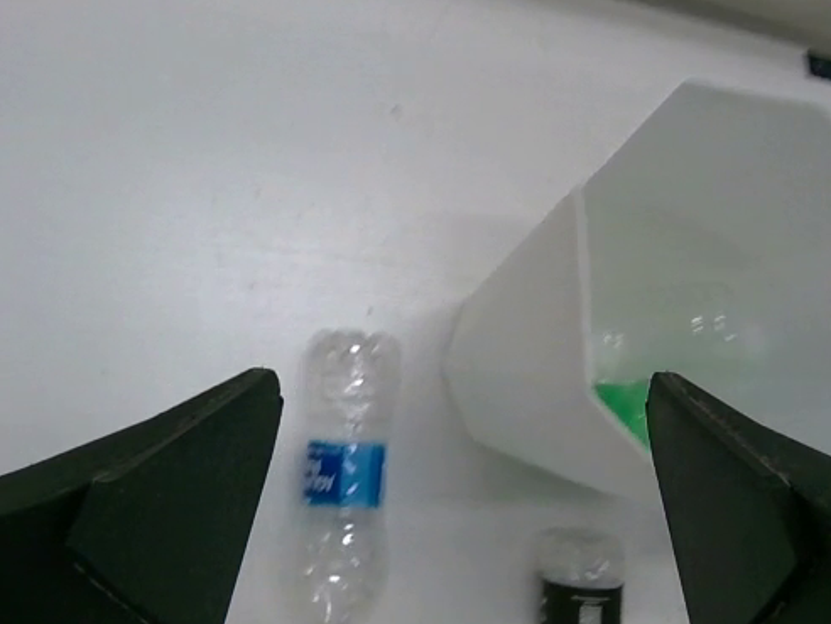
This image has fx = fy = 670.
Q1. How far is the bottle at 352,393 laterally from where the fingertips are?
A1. Left by 9.7 centimetres.

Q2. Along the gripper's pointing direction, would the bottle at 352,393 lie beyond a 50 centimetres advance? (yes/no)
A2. No.

